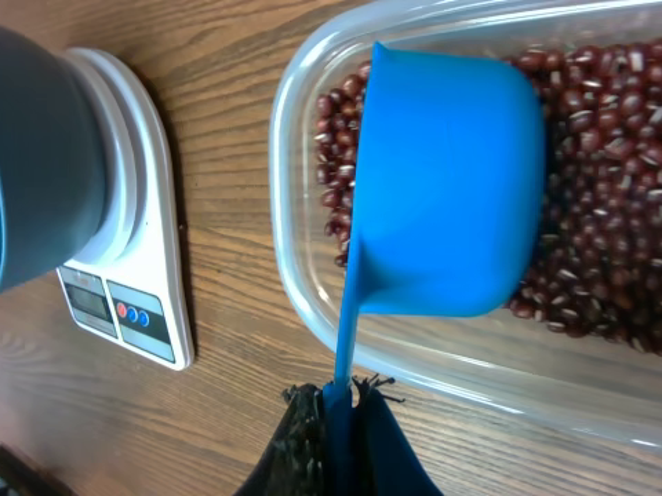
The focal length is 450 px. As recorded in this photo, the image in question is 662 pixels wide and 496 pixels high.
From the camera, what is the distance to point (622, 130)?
0.412 feet

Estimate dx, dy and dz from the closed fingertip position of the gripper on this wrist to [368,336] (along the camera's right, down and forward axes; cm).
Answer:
(1.0, -0.2, 6.8)

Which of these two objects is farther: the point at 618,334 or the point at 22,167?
the point at 22,167

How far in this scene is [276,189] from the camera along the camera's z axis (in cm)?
15.8

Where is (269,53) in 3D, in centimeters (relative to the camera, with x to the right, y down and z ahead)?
(-3.2, -10.4, 23.9)

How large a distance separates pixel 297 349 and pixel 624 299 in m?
0.186

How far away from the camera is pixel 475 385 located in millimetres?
132

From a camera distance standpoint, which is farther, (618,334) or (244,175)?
(244,175)

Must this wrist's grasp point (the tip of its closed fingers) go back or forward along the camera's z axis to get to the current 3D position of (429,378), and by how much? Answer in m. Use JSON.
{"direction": "forward", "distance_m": 0.046}

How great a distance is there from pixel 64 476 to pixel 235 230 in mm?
467

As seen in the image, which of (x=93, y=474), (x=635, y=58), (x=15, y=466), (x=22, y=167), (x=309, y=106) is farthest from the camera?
(x=15, y=466)

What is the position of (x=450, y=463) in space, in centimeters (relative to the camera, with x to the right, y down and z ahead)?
(6.2, 11.2, 22.8)

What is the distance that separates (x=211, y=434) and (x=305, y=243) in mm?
248

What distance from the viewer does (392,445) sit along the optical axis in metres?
0.065

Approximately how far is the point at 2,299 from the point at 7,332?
0.044 metres

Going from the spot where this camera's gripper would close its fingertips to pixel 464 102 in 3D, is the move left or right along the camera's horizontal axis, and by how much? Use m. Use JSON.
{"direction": "right", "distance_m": 0.031}

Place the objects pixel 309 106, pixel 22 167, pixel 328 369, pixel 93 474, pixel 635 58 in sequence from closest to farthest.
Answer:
pixel 635 58
pixel 309 106
pixel 22 167
pixel 328 369
pixel 93 474

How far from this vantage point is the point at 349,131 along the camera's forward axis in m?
0.154

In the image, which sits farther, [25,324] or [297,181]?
[25,324]

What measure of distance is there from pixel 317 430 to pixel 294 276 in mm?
95

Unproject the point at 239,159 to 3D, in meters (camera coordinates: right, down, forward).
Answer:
(-0.054, -0.053, 0.268)

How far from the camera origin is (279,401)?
0.294 metres

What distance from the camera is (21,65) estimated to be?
9.21 inches

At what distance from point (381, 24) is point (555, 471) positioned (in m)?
0.199

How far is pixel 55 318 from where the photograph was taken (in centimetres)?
46.6

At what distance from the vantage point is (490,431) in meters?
0.211

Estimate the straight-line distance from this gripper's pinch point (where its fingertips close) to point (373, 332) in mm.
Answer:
71
